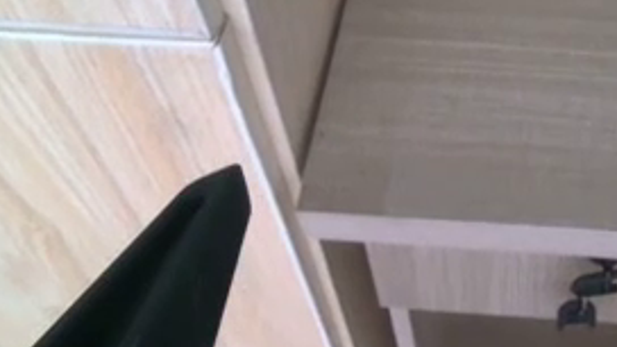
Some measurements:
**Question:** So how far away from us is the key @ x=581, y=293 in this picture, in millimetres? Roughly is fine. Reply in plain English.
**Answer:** 419 mm, roughly.

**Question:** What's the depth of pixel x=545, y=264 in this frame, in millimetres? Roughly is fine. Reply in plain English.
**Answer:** Its depth is about 442 mm.

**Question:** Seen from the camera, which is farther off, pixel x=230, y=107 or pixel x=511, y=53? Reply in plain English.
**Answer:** Pixel x=511, y=53 is deeper.

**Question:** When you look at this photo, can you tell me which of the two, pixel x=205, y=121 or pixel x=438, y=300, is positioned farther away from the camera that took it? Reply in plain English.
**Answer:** That's pixel x=438, y=300.

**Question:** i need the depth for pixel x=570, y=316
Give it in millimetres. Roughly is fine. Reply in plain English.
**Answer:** The camera is 437 mm from pixel x=570, y=316.

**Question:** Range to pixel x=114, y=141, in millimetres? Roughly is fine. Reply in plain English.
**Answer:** Approximately 418 mm.

